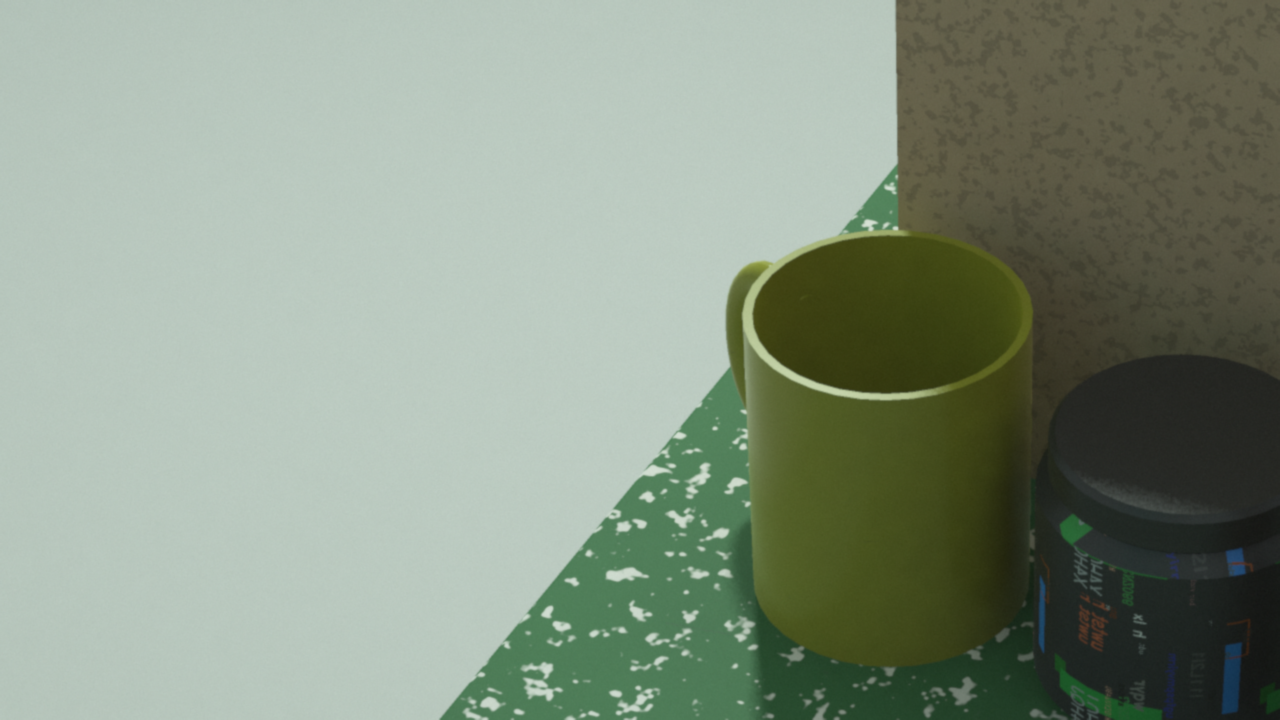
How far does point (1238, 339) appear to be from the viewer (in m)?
1.222

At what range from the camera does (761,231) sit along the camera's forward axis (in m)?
2.692

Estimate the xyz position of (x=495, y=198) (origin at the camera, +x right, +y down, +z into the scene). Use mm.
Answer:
(-103, -115, 2742)

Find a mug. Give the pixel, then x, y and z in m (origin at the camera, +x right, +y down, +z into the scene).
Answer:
(886, 476), at (0.075, 0.035, 1.173)

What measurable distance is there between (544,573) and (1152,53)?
1.268 metres

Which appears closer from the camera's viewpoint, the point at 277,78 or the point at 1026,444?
the point at 1026,444

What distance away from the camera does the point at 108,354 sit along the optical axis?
2.613 m

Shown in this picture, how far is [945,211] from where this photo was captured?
1243 mm

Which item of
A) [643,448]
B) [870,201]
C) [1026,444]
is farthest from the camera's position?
[643,448]

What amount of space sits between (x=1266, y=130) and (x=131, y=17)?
1897 mm

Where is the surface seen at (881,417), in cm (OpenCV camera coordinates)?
(7.3, 1.7, 116.0)

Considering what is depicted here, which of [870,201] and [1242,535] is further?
[870,201]

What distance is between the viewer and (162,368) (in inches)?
102.25

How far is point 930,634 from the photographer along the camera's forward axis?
1212 millimetres

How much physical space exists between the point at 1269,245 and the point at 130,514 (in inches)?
54.51

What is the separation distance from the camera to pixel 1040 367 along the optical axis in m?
1.263

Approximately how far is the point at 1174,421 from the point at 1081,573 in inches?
2.16

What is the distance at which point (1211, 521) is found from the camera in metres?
1.123
